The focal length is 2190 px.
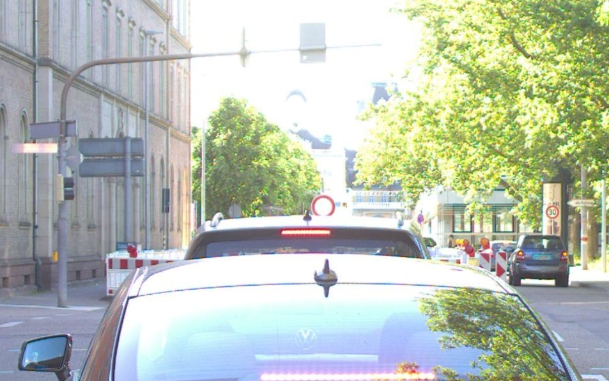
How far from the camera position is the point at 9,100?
166ft

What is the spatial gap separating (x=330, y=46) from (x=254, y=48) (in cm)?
166

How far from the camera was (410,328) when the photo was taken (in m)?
7.61

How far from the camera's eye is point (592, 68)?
66.1 meters

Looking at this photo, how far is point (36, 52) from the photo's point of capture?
2127 inches

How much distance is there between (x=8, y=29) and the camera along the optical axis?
5046 centimetres

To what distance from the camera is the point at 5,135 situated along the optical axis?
165 ft

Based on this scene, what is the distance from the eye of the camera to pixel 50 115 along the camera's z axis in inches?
2218

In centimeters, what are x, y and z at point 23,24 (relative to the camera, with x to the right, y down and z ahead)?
(-677, -397, 5334)

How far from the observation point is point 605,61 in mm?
65384

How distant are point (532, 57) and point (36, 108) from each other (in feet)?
76.7

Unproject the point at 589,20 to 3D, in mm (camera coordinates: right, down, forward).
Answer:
(8552, -5074, 65547)

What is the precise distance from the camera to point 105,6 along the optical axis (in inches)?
2529

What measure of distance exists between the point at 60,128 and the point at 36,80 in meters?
5.79

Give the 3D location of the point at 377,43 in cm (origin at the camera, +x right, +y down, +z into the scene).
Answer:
(159, -318, 4799)

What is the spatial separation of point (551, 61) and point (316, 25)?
70.6 ft
